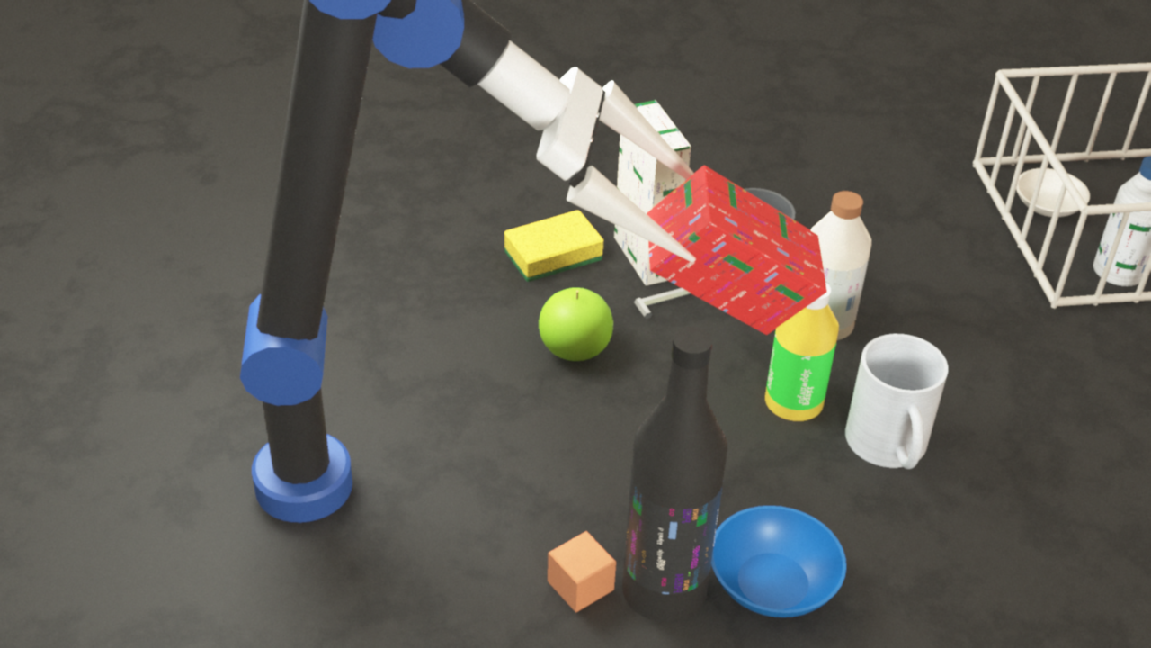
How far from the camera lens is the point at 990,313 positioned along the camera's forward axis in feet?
5.280

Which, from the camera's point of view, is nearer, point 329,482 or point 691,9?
point 329,482

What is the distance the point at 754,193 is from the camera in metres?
1.608

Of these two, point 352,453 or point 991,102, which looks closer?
point 352,453

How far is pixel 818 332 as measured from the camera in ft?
4.616

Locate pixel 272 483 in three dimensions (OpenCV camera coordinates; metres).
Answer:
(-0.277, 0.146, 1.349)

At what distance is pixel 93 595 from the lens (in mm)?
1293

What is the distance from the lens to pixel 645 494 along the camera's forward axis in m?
1.196

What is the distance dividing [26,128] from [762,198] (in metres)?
0.907

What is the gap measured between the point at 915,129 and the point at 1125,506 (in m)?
0.632

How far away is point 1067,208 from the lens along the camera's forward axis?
68.82 inches

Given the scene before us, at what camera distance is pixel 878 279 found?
164.7 centimetres

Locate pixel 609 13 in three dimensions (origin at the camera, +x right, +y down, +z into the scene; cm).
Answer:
(4.7, -43.4, 206.0)

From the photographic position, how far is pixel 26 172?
1745 millimetres

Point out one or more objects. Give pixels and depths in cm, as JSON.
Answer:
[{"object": "block", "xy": [581, 571], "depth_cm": 127.6}, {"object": "hex key", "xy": [657, 300], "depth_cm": 160.0}]

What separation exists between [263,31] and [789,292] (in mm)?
1047

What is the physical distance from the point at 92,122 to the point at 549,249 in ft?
2.059

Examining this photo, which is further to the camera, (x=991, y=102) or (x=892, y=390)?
(x=991, y=102)
